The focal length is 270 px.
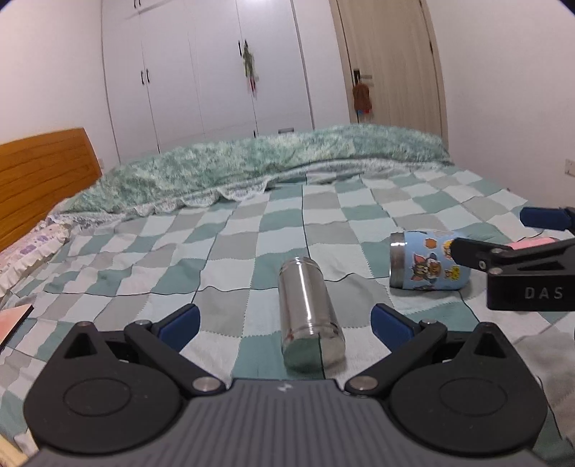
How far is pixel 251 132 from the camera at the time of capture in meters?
1.984

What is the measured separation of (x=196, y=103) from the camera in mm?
1867

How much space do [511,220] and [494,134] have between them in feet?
5.198

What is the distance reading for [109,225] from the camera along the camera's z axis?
808 mm

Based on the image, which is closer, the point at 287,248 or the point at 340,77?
the point at 287,248

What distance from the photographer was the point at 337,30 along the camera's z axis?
1630mm

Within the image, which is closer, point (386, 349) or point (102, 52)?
point (386, 349)

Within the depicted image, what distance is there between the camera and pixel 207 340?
313 mm

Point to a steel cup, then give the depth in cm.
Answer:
[309,316], 25.3 cm

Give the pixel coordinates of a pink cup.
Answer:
(532, 243)

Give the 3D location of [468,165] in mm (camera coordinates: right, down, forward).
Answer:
(1539, -633, 1836)

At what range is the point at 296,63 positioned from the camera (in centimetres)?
175.6

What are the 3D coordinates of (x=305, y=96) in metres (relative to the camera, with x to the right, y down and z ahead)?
(0.146, -1.110, 1.873)

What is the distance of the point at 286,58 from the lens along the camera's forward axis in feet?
5.698

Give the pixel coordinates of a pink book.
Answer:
[13,320]

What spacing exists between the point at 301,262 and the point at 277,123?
1865 millimetres

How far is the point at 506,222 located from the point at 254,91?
1937mm

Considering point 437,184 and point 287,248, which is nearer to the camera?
point 287,248

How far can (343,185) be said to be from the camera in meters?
0.813

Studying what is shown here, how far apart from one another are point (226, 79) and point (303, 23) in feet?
2.541
